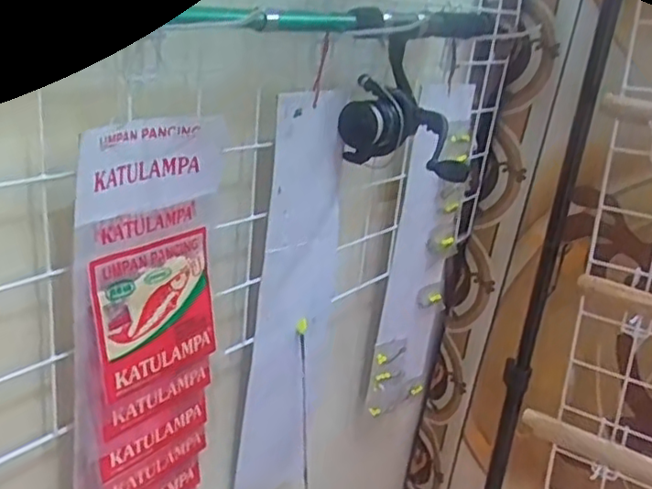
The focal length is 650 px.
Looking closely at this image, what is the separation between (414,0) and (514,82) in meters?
0.251

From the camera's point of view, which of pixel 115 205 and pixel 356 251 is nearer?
pixel 115 205

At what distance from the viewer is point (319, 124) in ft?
1.830

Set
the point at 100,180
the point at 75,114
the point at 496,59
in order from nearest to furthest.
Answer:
the point at 100,180 < the point at 75,114 < the point at 496,59

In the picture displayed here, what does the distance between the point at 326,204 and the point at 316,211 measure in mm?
16

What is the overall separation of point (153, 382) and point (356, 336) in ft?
1.157

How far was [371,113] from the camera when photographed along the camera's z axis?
556mm

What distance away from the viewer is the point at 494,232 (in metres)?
0.874

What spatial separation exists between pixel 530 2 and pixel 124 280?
0.618 metres

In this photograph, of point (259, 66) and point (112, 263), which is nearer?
point (112, 263)

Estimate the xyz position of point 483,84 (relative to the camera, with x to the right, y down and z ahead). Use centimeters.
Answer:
(19.5, -19.8, 80.5)

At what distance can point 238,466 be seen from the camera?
642 mm

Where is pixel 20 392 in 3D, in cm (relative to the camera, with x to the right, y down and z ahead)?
(-20.2, 9.8, 43.1)

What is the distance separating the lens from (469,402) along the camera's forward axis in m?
0.933

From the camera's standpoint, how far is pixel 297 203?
559 millimetres

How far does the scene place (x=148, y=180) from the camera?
43.1 centimetres

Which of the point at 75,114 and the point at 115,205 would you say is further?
the point at 75,114

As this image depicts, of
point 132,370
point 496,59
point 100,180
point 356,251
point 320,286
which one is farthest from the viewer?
point 496,59

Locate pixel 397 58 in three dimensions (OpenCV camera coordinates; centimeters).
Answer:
(6.4, -16.6, 58.0)

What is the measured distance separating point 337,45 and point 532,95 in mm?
376

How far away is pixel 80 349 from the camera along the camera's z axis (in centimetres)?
41.7

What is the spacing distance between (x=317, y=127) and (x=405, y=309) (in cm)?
30.5

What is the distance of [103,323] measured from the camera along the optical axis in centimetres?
41.6
